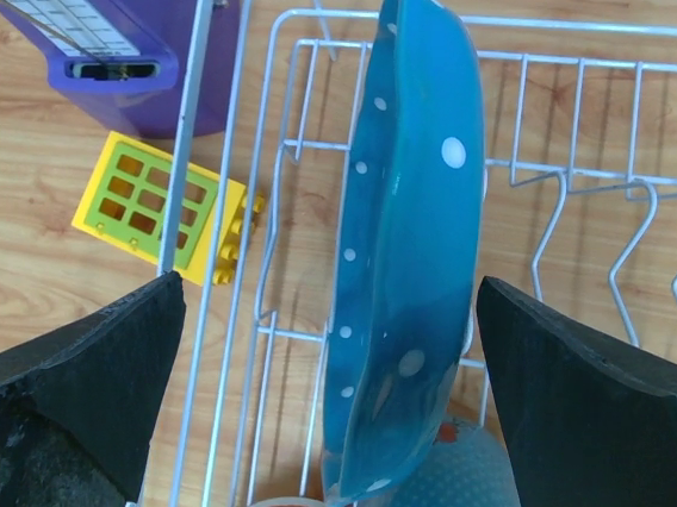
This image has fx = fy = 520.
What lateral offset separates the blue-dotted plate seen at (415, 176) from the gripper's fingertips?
2.0 centimetres to the right

